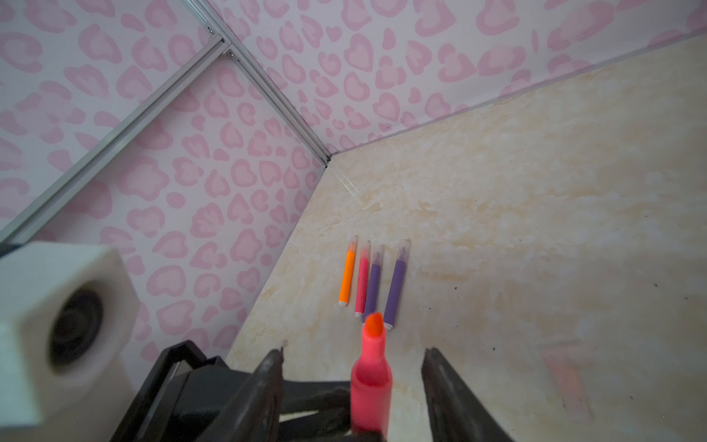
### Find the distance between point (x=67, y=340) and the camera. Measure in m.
About 0.07 meters.

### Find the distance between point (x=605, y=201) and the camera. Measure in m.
About 0.28 meters.

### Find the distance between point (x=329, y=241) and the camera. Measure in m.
About 0.55 meters.

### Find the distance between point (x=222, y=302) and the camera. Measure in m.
About 0.63 meters.

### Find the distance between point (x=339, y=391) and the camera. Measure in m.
About 0.10 meters.

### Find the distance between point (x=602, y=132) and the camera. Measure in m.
About 0.32 meters.

